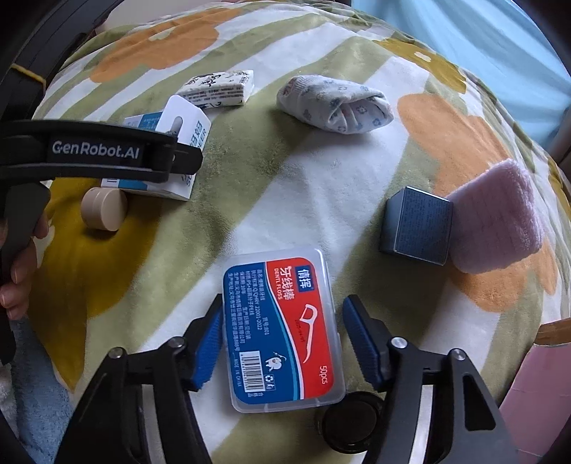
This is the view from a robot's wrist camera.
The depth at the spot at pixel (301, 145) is 0.14 m.
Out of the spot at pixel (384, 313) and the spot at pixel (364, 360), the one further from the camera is the spot at pixel (384, 313).
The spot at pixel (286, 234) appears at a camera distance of 0.13 m.
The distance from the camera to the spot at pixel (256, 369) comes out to 0.08 m.
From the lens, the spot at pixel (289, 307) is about 0.09 m away.
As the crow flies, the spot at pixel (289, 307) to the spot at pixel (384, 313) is 0.06 m.
